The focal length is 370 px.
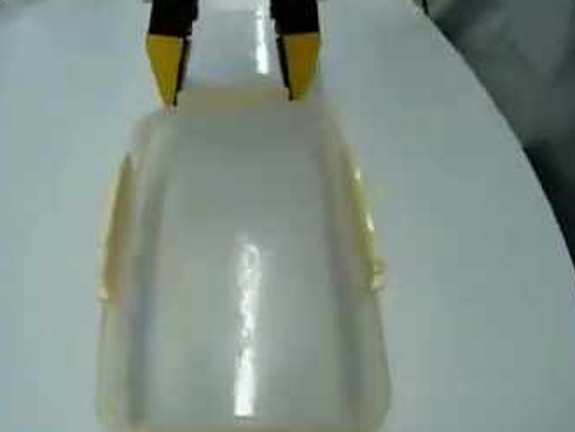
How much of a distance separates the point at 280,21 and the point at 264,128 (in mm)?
63

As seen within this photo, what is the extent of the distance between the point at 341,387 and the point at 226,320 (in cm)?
5.4

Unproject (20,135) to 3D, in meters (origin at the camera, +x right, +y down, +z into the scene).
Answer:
(-0.222, -0.080, 0.252)

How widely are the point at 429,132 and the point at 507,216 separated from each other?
0.281ft

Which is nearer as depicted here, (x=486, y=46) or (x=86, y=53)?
(x=86, y=53)

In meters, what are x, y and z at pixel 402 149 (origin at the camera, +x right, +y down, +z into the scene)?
(0.082, -0.049, 0.253)

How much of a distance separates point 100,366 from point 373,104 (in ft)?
0.853

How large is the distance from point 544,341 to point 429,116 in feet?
0.616

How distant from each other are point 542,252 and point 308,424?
201mm

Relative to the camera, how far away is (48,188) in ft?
0.713

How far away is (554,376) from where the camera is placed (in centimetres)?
16.3

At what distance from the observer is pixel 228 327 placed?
14.4 cm

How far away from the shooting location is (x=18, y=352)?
15.1 centimetres

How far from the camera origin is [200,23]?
1.180ft

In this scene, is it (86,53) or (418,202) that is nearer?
(418,202)

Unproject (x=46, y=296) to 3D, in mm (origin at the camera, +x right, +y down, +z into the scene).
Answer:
(-134, 40, 172)

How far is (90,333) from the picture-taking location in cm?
16.2

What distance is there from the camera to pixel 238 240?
168 mm

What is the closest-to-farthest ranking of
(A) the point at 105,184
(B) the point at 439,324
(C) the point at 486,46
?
(B) the point at 439,324 → (A) the point at 105,184 → (C) the point at 486,46

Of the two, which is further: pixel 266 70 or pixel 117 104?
pixel 266 70

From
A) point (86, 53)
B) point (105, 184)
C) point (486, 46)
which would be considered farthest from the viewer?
point (486, 46)

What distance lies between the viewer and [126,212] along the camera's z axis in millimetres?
177

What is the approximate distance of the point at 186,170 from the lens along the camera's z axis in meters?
0.192
